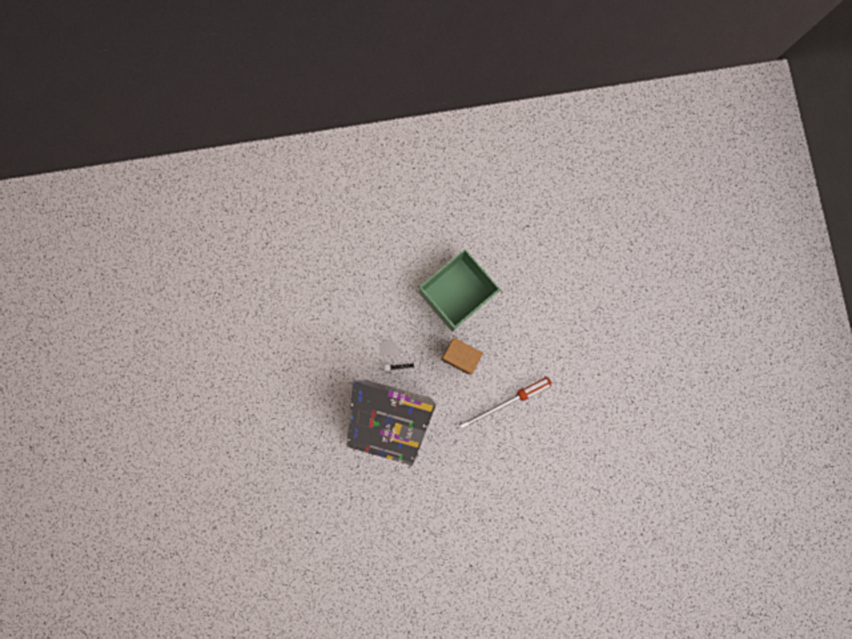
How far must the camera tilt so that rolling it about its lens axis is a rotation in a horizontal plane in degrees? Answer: 6 degrees.
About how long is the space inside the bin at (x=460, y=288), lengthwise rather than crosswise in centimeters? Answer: 7.0 cm.
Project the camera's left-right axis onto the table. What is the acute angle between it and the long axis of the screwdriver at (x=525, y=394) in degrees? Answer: 27 degrees.
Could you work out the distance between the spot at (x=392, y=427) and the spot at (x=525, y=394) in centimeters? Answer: 18.2 cm.
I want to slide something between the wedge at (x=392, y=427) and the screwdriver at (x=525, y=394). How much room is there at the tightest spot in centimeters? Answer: 4.2 cm.
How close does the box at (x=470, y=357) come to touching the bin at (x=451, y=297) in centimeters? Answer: 1.1 cm.
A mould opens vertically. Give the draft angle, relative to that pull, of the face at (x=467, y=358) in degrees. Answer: 90 degrees.
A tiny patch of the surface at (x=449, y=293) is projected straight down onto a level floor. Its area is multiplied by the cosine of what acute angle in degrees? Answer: 0 degrees.
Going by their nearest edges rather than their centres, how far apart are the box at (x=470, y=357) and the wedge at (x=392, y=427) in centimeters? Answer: 4.8 cm.
